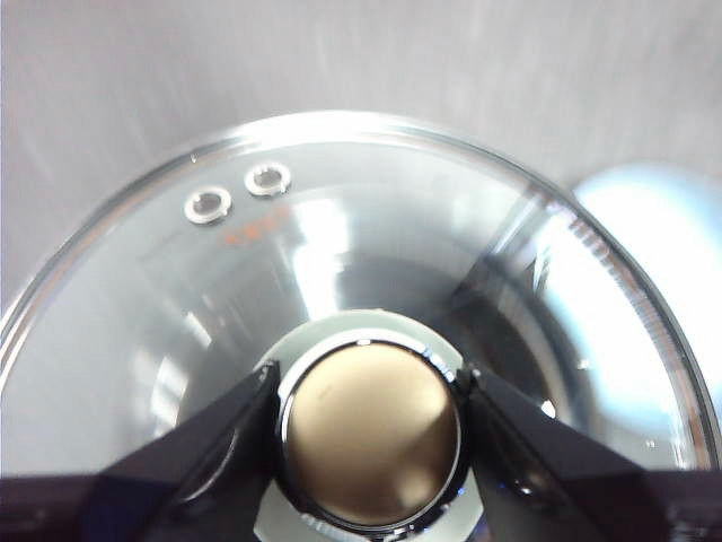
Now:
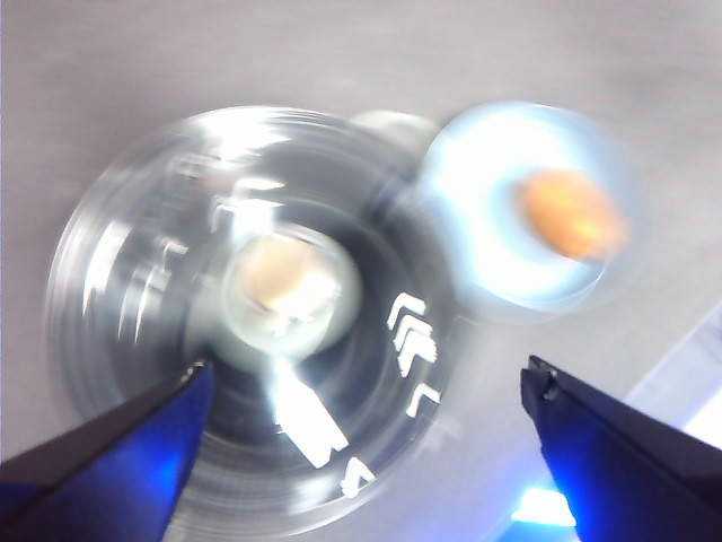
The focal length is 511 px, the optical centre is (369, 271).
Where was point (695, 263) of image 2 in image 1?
out of view
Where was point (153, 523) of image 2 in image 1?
on the gripper
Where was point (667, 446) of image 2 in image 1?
on the gripper
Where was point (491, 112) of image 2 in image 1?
[600, 189]
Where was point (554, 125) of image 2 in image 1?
[677, 203]
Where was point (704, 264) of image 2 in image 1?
out of view
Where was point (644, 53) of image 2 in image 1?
out of view
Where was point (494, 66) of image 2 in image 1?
[602, 138]
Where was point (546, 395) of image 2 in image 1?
on the gripper
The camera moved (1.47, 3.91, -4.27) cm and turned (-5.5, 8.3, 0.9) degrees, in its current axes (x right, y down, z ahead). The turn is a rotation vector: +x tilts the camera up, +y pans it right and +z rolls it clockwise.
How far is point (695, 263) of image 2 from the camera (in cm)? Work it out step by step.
Match in image 1: out of view, so can't triangulate
Depth by eye ≈ 51.4 cm
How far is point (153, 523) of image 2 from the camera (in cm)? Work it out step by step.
Match in image 1: it moves with the camera, so can't triangulate
Depth by eye ≈ 5.2 cm
